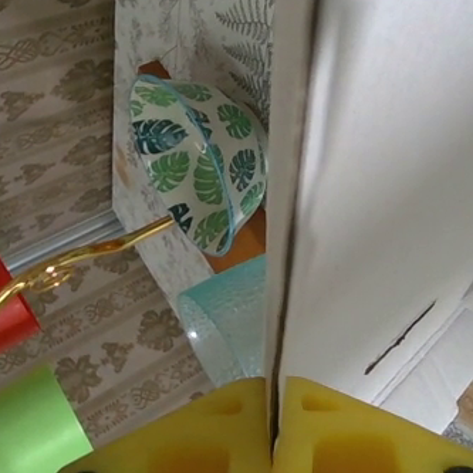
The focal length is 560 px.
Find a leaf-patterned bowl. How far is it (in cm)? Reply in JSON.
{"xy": [176, 138], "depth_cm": 39.7}
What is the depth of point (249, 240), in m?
0.402
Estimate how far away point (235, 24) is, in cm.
32.8
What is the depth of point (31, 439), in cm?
38.6
